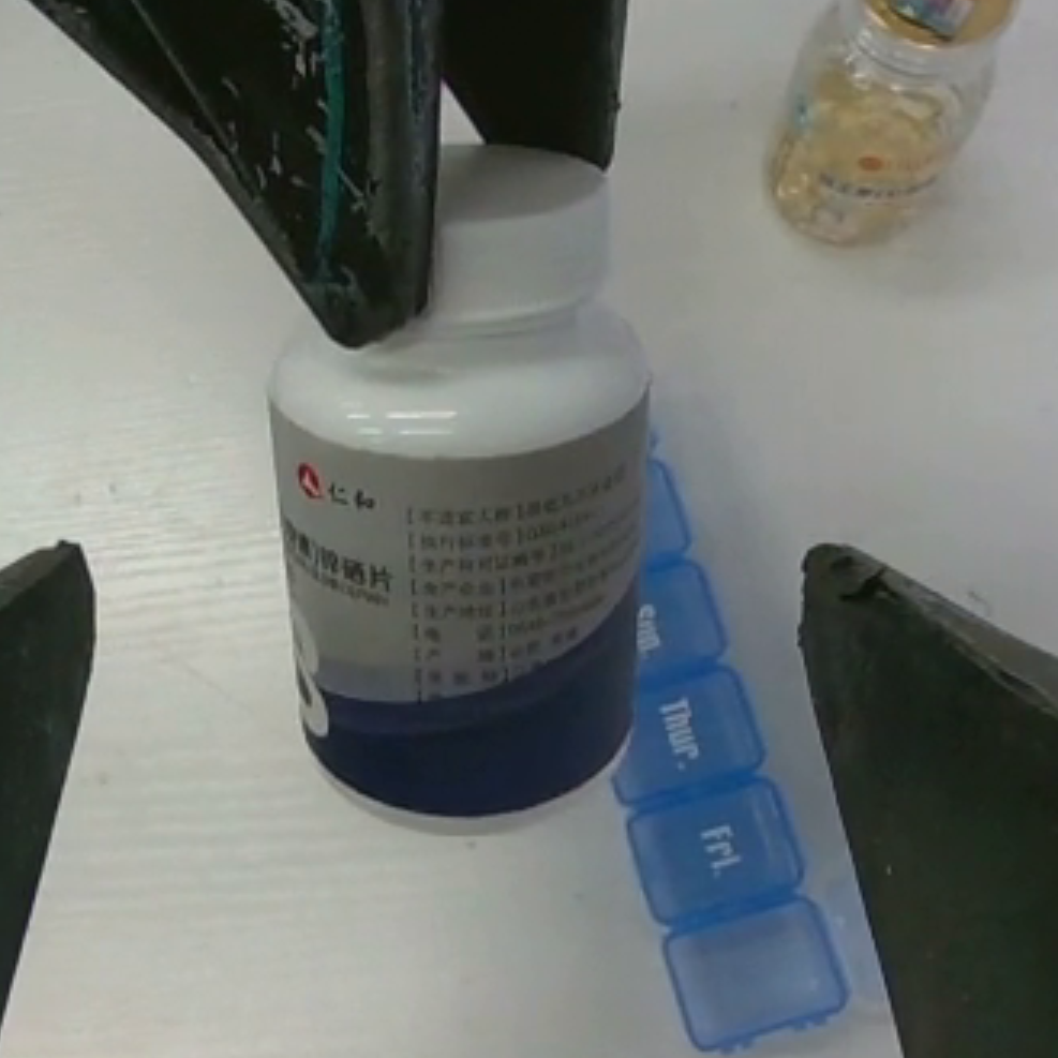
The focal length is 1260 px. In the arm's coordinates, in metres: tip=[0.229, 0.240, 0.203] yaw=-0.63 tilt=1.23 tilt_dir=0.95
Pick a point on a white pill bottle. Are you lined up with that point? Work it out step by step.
White pill bottle: pixel (464, 455)
Where the gripper would land if lowered straight down: (444, 570)
Offset right in the image ≈ 0.002 m
Offset up in the image ≈ 0.010 m
Image right, in the arm's axes = (cos(yaw), sin(yaw)) = (cos(-0.63), sin(-0.63)) = (0.808, -0.589)
Image up, in the arm's axes = (-sin(yaw), cos(yaw)) = (0.589, 0.808)
Move = offset right · image right + offset up · image up = 0.002 · (0.808, -0.589) + 0.010 · (0.589, 0.808) = (0.008, 0.007) m
New position = tip + move = (0.229, 0.240) + (0.008, 0.007) = (0.237, 0.247) m
Length of the move = √(0.008² + 0.007²) = 0.011 m
Lined up (within 0.02 m)? 0.011 < 0.02, so yes
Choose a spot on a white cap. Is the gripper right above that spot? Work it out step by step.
White cap: pixel (519, 246)
Where the gripper would land if lowered straight down: (444, 570)
Offset right in the image ≈ 0.009 m
Offset up in the image ≈ 0.032 m
Image right, in the arm's axes = (cos(yaw), sin(yaw)) = (cos(-0.63), sin(-0.63)) = (0.808, -0.589)
Image up, in the arm's axes = (-sin(yaw), cos(yaw)) = (0.589, 0.808)
Move = offset right · image right + offset up · image up = 0.009 · (0.808, -0.589) + 0.032 · (0.589, 0.808) = (0.026, 0.021) m
New position = tip + move = (0.229, 0.240) + (0.026, 0.021) = (0.255, 0.261) m
Length of the move = √(0.026² + 0.021²) = 0.033 m
Lined up (within 0.02 m)? 0.033 ≥ 0.02, so no
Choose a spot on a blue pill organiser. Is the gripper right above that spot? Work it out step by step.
Blue pill organiser: pixel (721, 866)
Where the gripper would land if lowered straight down: (444, 570)
Offset right in the image ≈ 0.061 m
Offset up in the image ≈ -0.032 m
Image right, in the arm's axes = (cos(yaw), sin(yaw)) = (cos(-0.63), sin(-0.63)) = (0.808, -0.589)
Image up, in the arm's axes = (-sin(yaw), cos(yaw)) = (0.589, 0.808)
Move = offset right · image right + offset up · image up = 0.061 · (0.808, -0.589) + (-0.032) · (0.589, 0.808) = (0.030, -0.062) m
New position = tip + move = (0.229, 0.240) + (0.030, -0.062) = (0.259, 0.178) m
Length of the move = √(0.030² + (-0.062)²) = 0.069 m
Lined up (within 0.02 m)? 0.069 ≥ 0.02, so no
